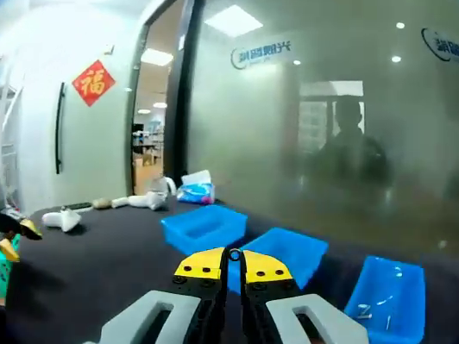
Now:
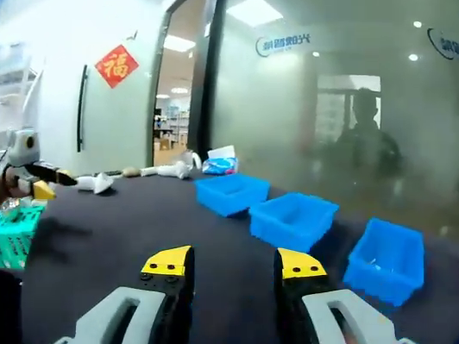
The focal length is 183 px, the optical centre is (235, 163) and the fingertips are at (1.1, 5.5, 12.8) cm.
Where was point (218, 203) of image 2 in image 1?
[188, 246]
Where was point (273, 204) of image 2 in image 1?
[255, 245]
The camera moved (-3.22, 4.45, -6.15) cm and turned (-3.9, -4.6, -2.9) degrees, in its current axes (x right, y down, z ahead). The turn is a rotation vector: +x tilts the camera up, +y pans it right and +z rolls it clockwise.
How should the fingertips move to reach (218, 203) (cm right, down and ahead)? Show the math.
Same point in image 1: (188, 246)
Lens distortion: too large to triangulate
Estimated depth ≈ 38.8 cm
Right of the camera = (x − centre x) × depth ÷ focal length = (218 − 235) × 38.8 ÷ 183 = -3.6 cm
Down from the camera = (y − centre y) × depth ÷ focal length = (203 − 163) × 38.8 ÷ 183 = 8.5 cm
From the fingertips = (right, down, depth) − fingertips = (-3.6, 8.5, 38.8) − (1.1, 5.5, 12.8) = (-4.7, 3.0, 26.0) cm
Between the fingers? no
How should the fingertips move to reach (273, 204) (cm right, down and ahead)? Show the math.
Same point in image 1: (255, 245)
Lens distortion: too large to triangulate
Estimated depth ≈ 35.9 cm
Right of the camera ≈ 7.8 cm
Down from the camera ≈ 8.4 cm
From the fingertips = (right, down, depth) − fingertips = (7.8, 8.4, 35.9) − (1.1, 5.5, 12.8) = (6.7, 2.9, 23.1) cm
Between the fingers? no
